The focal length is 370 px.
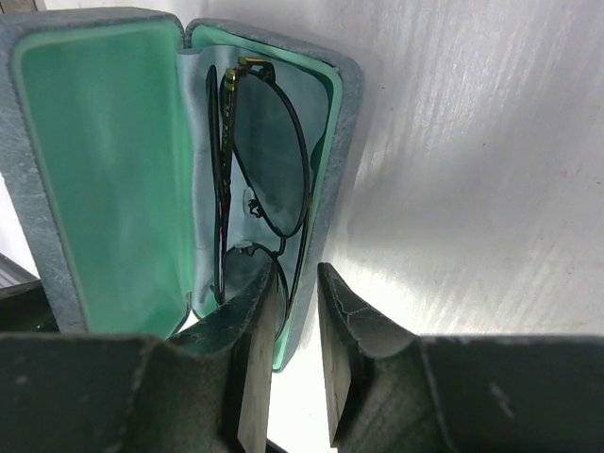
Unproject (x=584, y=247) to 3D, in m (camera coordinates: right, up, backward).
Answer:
(0.083, -0.006, -0.106)

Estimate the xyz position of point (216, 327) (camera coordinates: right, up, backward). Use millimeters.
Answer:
(-19, -22, -83)

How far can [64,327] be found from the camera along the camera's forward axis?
136mm

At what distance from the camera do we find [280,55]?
11.6 centimetres

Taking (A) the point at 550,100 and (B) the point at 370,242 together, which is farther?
(B) the point at 370,242

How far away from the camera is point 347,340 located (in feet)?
0.242

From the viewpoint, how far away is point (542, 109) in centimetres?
9.7

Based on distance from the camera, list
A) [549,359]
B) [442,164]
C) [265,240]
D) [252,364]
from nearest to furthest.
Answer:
[549,359] < [252,364] < [442,164] < [265,240]

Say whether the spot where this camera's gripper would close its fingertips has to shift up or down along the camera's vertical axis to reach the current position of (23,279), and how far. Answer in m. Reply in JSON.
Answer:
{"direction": "down", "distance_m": 0.050}

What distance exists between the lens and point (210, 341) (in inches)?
2.88

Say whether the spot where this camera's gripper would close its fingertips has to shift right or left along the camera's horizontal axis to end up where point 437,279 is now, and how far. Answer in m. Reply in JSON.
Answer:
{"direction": "right", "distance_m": 0.053}

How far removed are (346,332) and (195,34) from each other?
116 mm

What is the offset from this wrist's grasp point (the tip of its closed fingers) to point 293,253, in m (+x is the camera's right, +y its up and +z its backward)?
(-0.002, 0.005, -0.015)

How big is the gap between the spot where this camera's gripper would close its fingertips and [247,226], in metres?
0.037

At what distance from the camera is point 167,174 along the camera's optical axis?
15.5 centimetres

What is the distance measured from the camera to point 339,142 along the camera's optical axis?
0.401ft

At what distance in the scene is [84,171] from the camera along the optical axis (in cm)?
11.2

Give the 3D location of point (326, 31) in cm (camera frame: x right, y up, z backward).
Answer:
(0.8, 6.4, -11.9)

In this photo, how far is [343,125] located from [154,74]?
6.9 centimetres

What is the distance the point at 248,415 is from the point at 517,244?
0.323 feet

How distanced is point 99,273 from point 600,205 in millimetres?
162

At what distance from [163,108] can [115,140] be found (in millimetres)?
25

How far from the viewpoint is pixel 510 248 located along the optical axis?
11.8 cm

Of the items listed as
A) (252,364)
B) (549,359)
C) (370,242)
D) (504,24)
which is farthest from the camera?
(370,242)

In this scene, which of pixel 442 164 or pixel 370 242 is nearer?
pixel 442 164

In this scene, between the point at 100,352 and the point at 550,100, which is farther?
the point at 550,100

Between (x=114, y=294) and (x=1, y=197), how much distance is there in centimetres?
32.9
